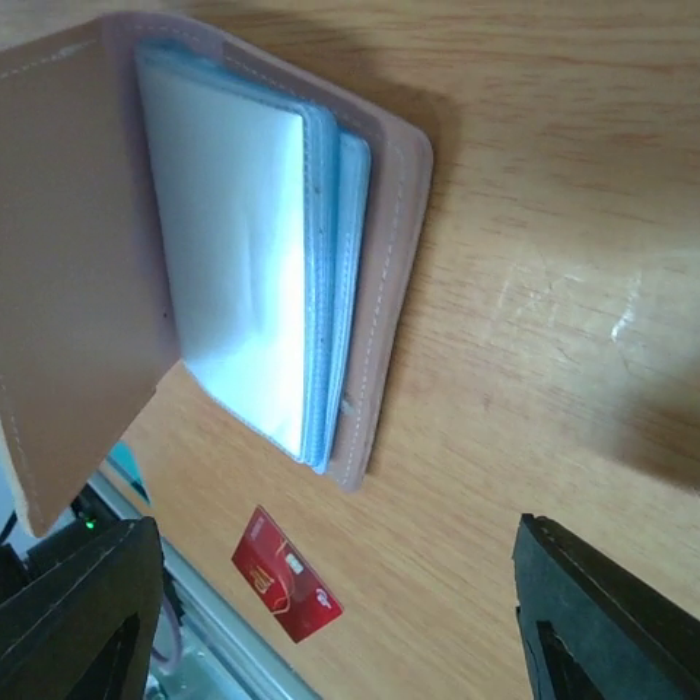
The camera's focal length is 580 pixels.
How far is the red VIP card from the closed-fingertip point along each camera axis (x right, y down, z forward)? Report x, y, z in cm, measured from the fingertips.
(-2.2, 7.2, 16.0)
